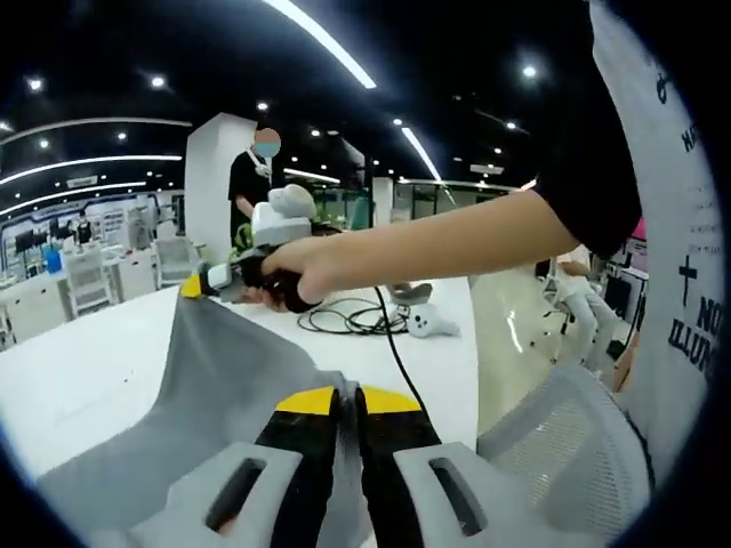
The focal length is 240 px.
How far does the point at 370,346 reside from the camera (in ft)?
1.781

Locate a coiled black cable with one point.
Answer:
(348, 321)

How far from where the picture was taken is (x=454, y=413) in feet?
1.069

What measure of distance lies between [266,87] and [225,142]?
0.945 meters

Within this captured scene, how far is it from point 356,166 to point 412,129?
285.2 cm

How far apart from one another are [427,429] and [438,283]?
105.5cm

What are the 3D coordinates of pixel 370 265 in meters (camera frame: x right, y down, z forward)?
(0.010, -0.010, 0.198)

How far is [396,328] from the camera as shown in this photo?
620 mm

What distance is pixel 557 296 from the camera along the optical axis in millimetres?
1532

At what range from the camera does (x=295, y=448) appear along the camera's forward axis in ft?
0.203

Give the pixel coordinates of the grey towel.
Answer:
(223,372)

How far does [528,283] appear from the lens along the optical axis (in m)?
3.934

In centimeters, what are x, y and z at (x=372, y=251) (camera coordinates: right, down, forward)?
(1.2, -2.1, 19.6)

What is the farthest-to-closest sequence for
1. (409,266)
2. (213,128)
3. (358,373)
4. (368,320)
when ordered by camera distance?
1. (213,128)
2. (368,320)
3. (358,373)
4. (409,266)

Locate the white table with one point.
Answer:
(91, 365)

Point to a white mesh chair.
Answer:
(560, 445)

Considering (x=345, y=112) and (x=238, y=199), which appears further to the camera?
(x=345, y=112)

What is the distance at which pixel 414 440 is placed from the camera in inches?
2.60

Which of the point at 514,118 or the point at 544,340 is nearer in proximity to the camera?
the point at 544,340

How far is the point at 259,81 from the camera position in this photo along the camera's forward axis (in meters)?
2.110

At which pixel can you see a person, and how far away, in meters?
(251, 177), 1.442 meters

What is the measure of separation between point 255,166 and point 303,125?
2.740 metres
